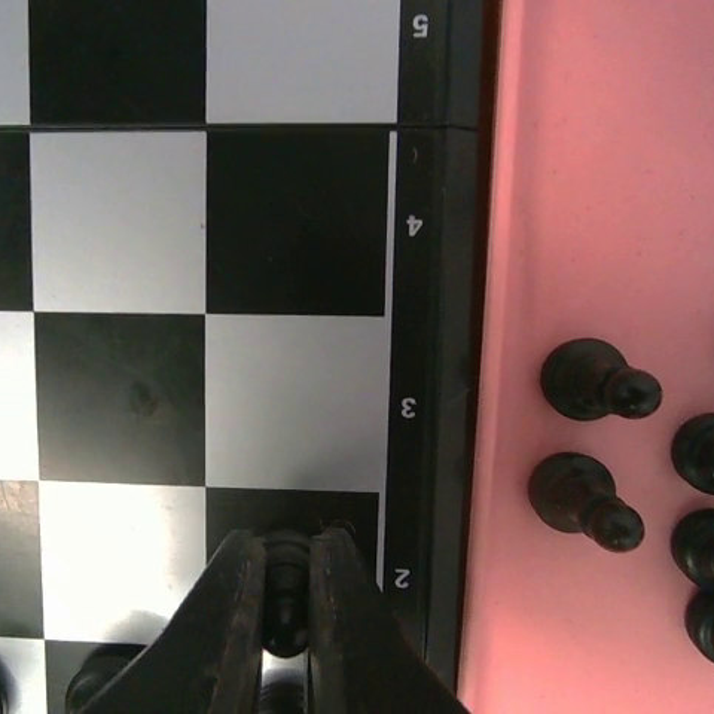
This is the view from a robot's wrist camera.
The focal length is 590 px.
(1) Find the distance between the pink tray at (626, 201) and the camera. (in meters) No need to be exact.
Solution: 0.11 meters
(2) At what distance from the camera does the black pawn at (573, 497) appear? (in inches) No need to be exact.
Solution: 4 inches
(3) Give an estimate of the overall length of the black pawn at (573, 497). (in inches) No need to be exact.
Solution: 1 inch
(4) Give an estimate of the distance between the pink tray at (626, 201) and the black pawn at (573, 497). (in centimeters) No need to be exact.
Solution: 6 centimeters
